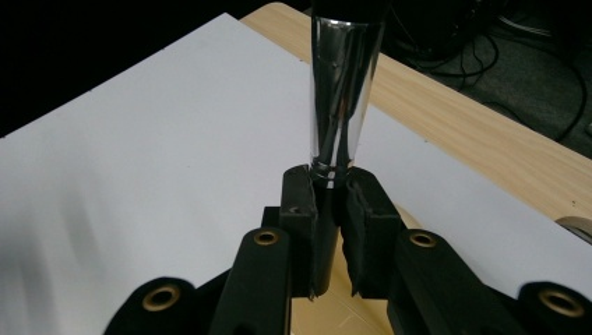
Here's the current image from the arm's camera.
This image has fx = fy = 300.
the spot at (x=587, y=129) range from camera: 107.2 cm.
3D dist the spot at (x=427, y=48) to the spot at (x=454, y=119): 119.1 cm.
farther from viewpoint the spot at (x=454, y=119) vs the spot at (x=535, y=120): The spot at (x=535, y=120).
